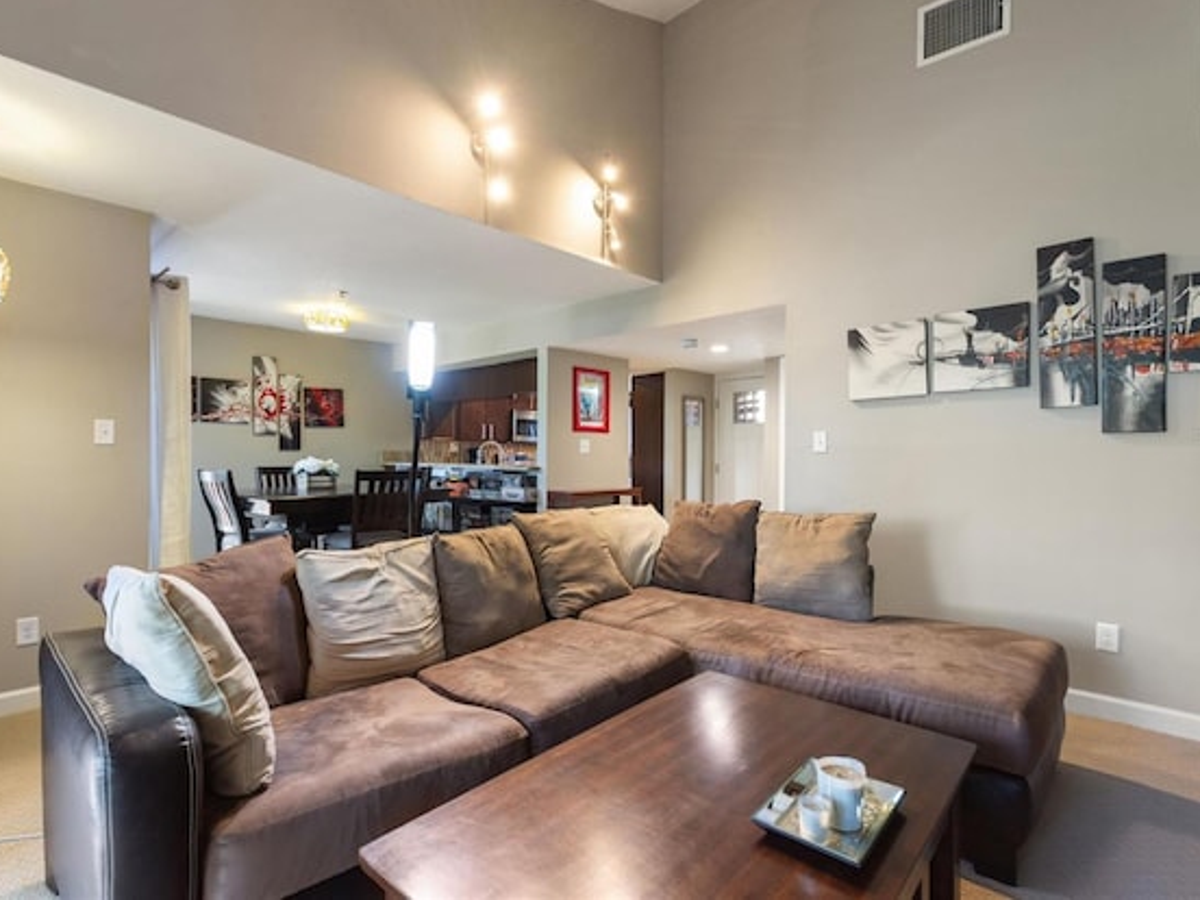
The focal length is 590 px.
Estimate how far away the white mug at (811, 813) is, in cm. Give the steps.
Endpoints: (813, 792), (813, 840)
True size ~ 8.9 cm
Size in the image = 840 - 792 = 48 px
Distance = focal length * true size / size in the image = 590 * 8.9 / 48 = 109.4 cm
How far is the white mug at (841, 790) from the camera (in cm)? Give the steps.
Endpoints: (839, 756), (846, 833)
True size ~ 14.2 cm
Size in the image = sqrt((846 - 839)**2 + (833 - 756)**2) = 77 px
Distance = focal length * true size / size in the image = 590 * 14.2 / 77 = 108.8 cm
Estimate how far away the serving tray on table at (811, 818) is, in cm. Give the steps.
Endpoints: (768, 797), (878, 844)
True size ~ 22.5 cm
Size in the image = sqrt((878 - 768)**2 + (844 - 797)**2) = 120 px
Distance = focal length * true size / size in the image = 590 * 22.5 / 120 = 110.6 cm
